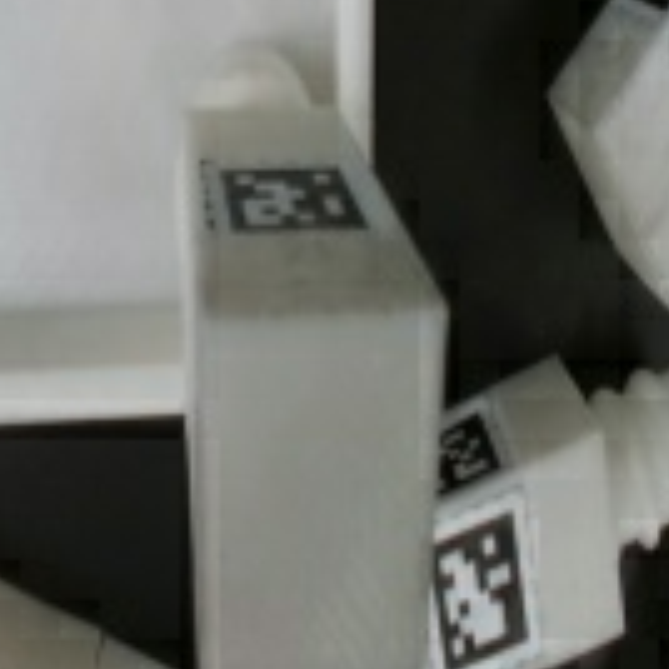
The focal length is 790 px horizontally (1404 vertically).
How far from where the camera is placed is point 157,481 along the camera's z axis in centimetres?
20.4

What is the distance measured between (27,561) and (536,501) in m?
0.129

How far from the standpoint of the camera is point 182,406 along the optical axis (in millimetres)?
168

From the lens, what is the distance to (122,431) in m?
0.200

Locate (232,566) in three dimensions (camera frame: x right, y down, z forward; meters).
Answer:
(-0.012, 0.016, 0.095)

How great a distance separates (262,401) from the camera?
0.091 m

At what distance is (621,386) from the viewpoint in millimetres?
208

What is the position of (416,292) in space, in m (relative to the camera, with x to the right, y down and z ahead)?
(0.010, -0.003, 0.097)

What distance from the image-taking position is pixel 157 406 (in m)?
0.167

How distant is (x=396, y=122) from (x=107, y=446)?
0.087m

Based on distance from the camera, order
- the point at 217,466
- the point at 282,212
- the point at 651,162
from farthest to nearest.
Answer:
the point at 651,162
the point at 282,212
the point at 217,466

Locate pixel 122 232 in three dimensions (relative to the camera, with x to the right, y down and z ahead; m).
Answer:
(-0.051, -0.014, 0.188)

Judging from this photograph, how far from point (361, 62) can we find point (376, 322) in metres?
0.074

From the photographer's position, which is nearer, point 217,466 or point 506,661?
point 217,466

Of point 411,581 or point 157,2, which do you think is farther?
point 157,2

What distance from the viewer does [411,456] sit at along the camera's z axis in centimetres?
9.6

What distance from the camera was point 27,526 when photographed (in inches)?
7.98

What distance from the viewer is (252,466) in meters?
0.093

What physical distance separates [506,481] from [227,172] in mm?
85

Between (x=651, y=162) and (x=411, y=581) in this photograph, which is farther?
(x=651, y=162)

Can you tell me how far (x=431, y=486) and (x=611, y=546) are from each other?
10.0 centimetres

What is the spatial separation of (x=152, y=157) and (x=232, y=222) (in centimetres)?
8.4

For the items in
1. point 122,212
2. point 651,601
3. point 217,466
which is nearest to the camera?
point 217,466
